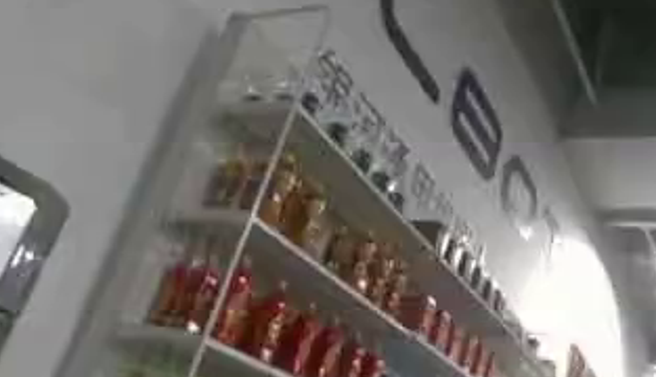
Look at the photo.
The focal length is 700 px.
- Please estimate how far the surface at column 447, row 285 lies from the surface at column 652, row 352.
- Around 19 feet
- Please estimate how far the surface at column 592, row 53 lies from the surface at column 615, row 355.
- Around 10 feet
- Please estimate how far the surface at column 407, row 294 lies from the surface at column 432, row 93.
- Around 3 feet
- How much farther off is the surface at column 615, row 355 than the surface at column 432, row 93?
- Around 10 feet
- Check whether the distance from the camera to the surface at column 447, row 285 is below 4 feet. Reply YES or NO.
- NO
